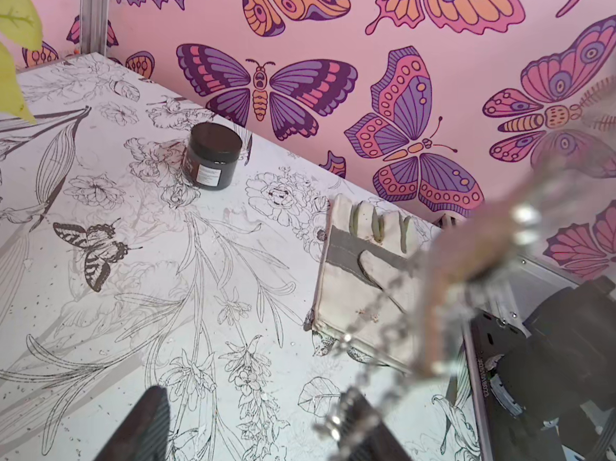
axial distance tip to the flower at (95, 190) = 12.5 inches
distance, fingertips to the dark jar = 15.0 inches
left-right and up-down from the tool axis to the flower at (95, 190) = 7.4 inches to the left, 3.3 inches down
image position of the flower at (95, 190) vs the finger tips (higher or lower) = higher
